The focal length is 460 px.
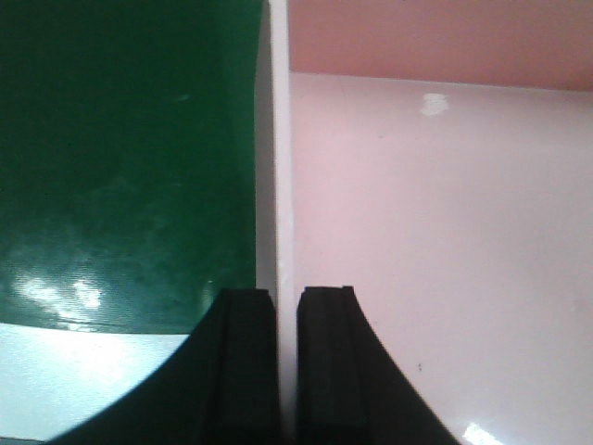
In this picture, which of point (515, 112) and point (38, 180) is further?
point (38, 180)

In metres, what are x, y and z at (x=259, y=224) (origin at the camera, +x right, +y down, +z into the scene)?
(-0.013, 0.011, 0.226)

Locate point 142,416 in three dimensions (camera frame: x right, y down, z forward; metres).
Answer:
(-0.020, 0.030, 0.065)

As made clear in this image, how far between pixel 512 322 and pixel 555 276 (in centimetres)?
3.1

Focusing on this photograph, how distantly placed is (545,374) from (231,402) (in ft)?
0.641

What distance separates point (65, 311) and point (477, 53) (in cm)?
27.5

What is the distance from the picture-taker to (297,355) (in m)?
0.086

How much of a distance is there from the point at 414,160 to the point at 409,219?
30 mm

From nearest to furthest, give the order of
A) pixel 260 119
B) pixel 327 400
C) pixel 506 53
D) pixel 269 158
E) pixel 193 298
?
1. pixel 327 400
2. pixel 269 158
3. pixel 260 119
4. pixel 506 53
5. pixel 193 298

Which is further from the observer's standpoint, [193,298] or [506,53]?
[193,298]

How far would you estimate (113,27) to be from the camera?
1.163ft

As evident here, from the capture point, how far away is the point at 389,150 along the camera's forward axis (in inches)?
9.10

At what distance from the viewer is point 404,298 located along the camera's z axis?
0.705ft

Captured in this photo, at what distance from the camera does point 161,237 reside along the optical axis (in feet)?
1.008

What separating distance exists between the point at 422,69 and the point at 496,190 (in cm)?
7.1

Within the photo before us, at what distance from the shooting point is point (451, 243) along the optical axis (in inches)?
8.76

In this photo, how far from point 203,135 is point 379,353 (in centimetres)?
27.1

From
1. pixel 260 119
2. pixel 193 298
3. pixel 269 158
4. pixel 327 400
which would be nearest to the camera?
pixel 327 400

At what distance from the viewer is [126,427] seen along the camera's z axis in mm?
62

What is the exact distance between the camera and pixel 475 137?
9.32 inches

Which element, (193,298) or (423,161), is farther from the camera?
(193,298)

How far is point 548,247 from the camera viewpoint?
224 mm

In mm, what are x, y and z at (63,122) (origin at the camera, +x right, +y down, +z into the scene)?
(-155, -56, 324)
